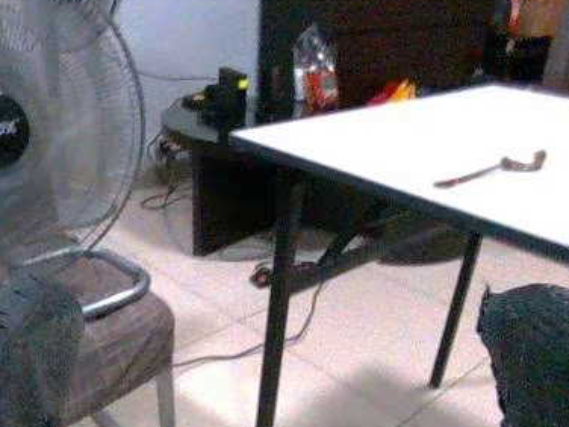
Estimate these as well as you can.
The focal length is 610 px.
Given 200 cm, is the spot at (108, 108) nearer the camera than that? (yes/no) yes
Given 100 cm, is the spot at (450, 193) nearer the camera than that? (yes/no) yes
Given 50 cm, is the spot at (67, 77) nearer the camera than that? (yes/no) no
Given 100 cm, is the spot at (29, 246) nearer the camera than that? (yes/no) yes
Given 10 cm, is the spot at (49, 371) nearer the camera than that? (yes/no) yes
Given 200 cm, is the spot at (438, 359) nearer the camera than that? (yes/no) yes
